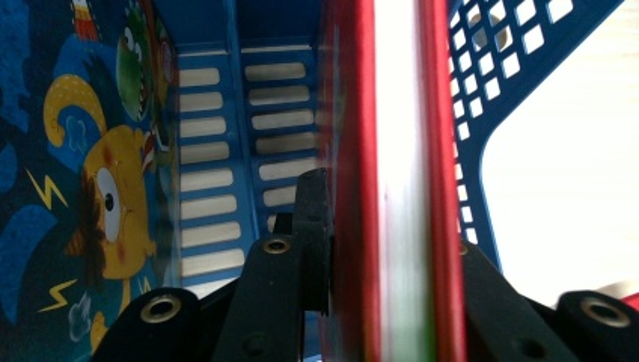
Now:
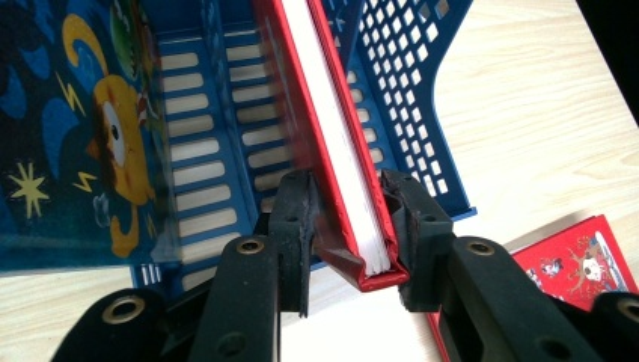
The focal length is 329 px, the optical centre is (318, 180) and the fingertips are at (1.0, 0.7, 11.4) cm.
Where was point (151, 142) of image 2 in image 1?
[157, 188]
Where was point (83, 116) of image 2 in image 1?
[65, 208]
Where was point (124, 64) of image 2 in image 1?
[130, 106]
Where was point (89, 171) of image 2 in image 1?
[66, 277]
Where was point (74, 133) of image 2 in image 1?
[48, 239]
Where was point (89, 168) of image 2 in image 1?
[67, 273]
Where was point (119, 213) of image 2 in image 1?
[106, 304]
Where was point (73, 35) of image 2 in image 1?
[59, 105]
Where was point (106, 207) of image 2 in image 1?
[87, 309]
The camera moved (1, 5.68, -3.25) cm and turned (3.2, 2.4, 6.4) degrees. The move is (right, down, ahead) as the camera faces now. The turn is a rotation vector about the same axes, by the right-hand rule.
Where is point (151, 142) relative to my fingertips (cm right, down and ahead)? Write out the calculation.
Same point in image 1: (157, 188)
Lens distortion: small
Corrected for the turn = (157, 188) rotated by (-3.2, -2.4, -6.4) degrees = (142, 226)
Parallax in y = 226 − 142 = 84 px
Pixels from centre = 226 − 180 = 46 px
Depth = (focal length × move down − pixels from centre × move ahead) ÷ parallax = (329 × 5.68 − 46 × (-3.25)) ÷ 84 = (1868.72 − (-149.5)) ÷ 84 = 2018.22 ÷ 84 = 24.0 cm
Right of the camera = (x − centre x) × depth ÷ focal length = (151 − 318) × 24.0 ÷ 329 = -12.2 cm
Down from the camera = (y − centre y) × depth ÷ focal length = (142 − 180) × 24.0 ÷ 329 = -2.8 cm
Offset = (right, down, depth) − fingertips = (-12.2, -2.8, 24.0) − (1.0, 0.7, 11.4) = (-13.2, -3.5, 12.6) cm
Between the fingers? no
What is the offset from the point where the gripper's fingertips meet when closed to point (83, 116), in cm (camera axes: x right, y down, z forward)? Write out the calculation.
Same point in image 1: (65, 208)
Lens distortion: small
Corrected for the turn = (65, 208) rotated by (-3.2, -2.4, -6.4) degrees = (46, 258)
Parallax in y = 258 − 116 = 142 px
Pixels from centre = 258 − 180 = 78 px
Depth = (focal length × move down − pixels from centre × move ahead) ÷ parallax = (329 × 5.68 − 78 × (-3.25)) ÷ 142 = (1868.72 − (-253.5)) ÷ 142 = 2122.22 ÷ 142 = 14.9 cm
Right of the camera ≈ -10.8 cm
Down from the camera ≈ -2.9 cm
Offset = (right, down, depth) − fingertips = (-10.8, -2.9, 14.9) − (1.0, 0.7, 11.4) = (-11.8, -3.6, 3.5) cm
Between the fingers? no
